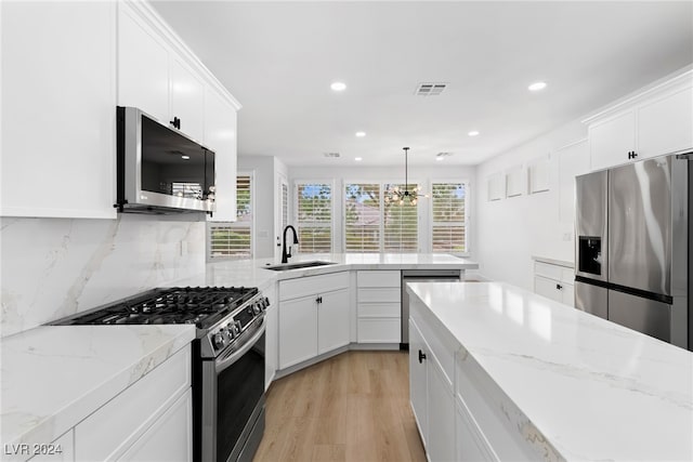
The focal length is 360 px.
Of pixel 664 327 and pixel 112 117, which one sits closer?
pixel 112 117

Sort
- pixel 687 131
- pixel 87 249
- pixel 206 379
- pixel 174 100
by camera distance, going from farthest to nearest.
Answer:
pixel 687 131 → pixel 174 100 → pixel 87 249 → pixel 206 379

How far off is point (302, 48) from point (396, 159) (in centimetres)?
471

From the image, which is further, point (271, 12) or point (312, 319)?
point (312, 319)

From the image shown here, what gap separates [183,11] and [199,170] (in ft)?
3.46

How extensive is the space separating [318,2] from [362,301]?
2538 millimetres

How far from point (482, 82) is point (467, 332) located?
285cm

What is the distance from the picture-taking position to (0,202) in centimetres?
98

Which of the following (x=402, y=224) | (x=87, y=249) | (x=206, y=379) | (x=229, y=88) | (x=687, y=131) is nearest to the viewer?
(x=206, y=379)

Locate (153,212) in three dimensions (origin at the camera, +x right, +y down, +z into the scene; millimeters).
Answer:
(-1060, -101, 1956)

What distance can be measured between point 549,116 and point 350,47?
9.83 feet

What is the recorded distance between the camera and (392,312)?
356 cm

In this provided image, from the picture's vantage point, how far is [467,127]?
4.84 meters

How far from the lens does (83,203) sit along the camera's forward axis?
1287 millimetres

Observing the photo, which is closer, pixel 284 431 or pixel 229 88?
pixel 284 431

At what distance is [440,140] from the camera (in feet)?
18.3

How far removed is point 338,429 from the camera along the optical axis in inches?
88.2

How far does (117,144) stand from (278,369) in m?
2.09

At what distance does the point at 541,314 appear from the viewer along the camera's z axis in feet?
4.69

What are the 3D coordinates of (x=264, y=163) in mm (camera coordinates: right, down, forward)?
(-1570, -1290, 6852)

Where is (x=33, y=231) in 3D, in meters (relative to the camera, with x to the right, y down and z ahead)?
(-1.18, 0.00, 1.34)

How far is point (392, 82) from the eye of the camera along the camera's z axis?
3.29 m

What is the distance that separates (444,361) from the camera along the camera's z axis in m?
1.37
